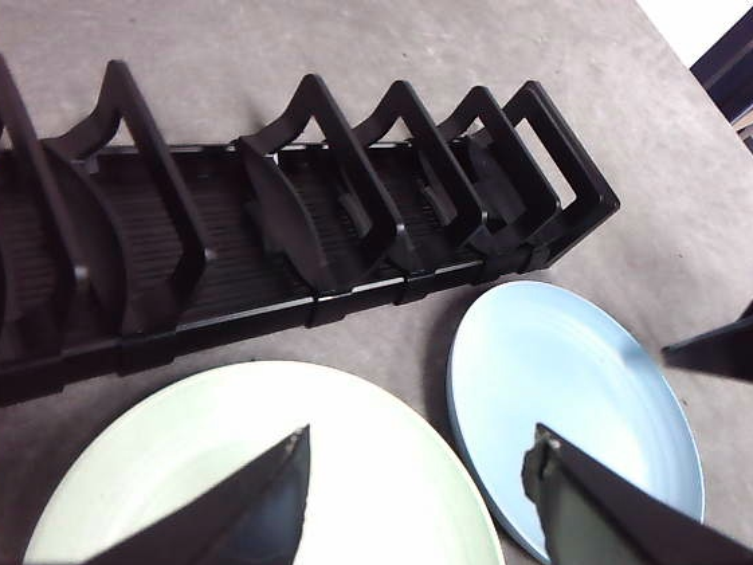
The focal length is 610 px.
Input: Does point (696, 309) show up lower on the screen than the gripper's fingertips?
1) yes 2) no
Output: 2)
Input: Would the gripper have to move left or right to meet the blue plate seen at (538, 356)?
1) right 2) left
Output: 1)
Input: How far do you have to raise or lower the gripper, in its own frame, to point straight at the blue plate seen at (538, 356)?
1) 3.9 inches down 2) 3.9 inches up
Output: 1)
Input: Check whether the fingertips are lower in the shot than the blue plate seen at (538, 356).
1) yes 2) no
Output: 1)
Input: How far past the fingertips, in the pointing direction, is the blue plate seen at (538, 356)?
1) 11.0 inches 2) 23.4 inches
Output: 1)
